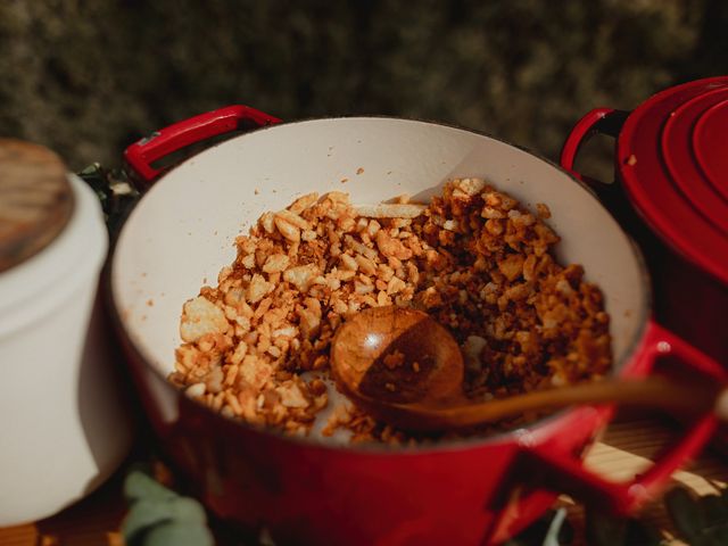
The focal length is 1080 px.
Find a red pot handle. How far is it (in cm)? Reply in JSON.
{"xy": [664, 460], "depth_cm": 44.3}
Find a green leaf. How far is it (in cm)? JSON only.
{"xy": [160, 514], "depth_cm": 48.3}
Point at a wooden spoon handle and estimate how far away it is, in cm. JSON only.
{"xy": [572, 396], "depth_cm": 44.5}
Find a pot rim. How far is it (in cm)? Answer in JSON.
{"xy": [399, 447], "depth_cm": 42.7}
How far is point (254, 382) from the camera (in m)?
0.565
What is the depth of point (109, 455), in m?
0.527
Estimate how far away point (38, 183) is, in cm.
45.2
